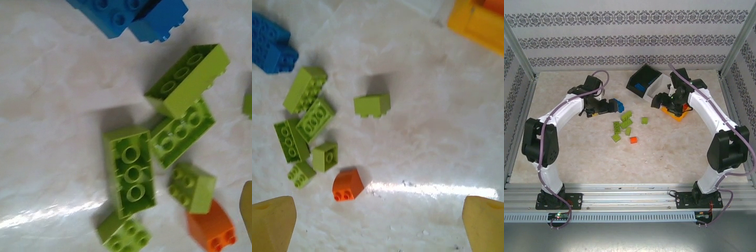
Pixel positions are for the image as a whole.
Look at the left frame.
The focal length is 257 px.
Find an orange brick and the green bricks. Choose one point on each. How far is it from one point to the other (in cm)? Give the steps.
Orange brick: at (212, 229), depth ~ 22.6 cm
Green bricks: at (170, 135), depth ~ 21.4 cm
Difference in the image plane ~ 9.5 cm
Depth difference = 22.6 - 21.4 = 1.2 cm
Total distance = sqrt(difference in the image plane**2 + depth difference**2) = sqrt(9.5**2 + 1.2**2) = 9.6 cm
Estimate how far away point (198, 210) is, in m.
0.208
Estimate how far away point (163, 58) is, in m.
0.212
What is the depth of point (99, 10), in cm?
16.5
